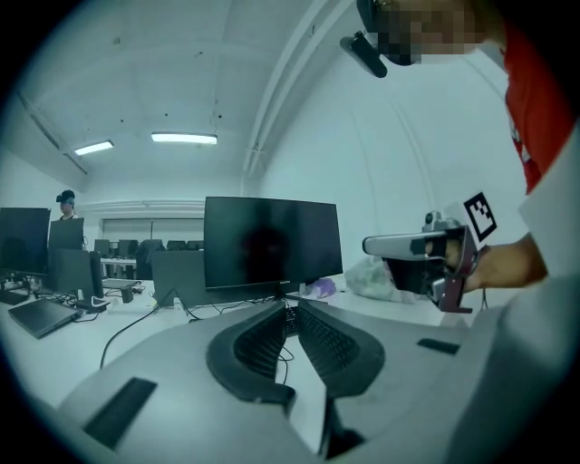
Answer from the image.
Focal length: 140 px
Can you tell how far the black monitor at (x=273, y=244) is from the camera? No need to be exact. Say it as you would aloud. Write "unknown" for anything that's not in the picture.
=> fifty-six centimetres
